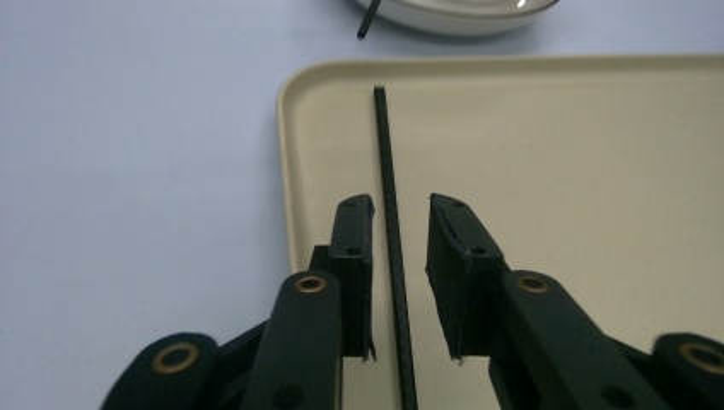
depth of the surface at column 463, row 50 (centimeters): 25
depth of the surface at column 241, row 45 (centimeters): 23
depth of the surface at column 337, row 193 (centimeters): 17
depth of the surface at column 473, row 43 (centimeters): 26
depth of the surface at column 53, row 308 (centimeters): 13
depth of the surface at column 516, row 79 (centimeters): 23
